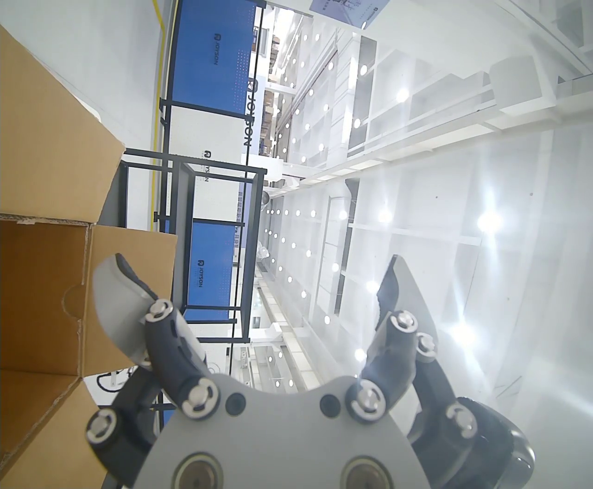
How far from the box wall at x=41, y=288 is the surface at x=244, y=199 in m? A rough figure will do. Close to 2.9 meters.
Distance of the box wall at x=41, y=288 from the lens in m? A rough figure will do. About 0.3 meters from the camera.
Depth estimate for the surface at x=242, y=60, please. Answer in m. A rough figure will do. Somewhere near 2.7 meters.
